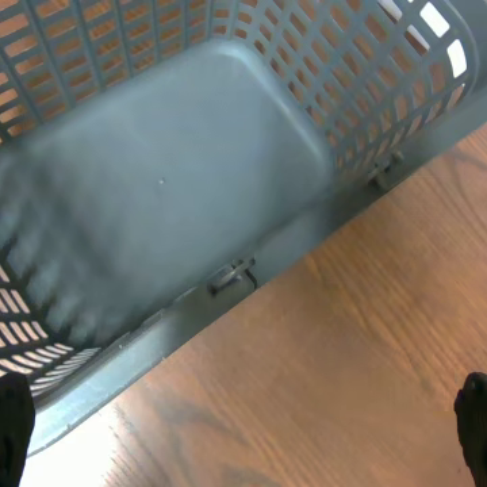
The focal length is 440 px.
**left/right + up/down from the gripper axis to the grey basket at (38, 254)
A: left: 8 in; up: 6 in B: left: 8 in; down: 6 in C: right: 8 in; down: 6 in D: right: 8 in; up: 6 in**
B

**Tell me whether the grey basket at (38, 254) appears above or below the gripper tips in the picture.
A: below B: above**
B

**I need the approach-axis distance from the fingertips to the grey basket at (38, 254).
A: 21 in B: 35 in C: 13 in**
C

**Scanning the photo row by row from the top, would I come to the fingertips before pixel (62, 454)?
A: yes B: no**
A

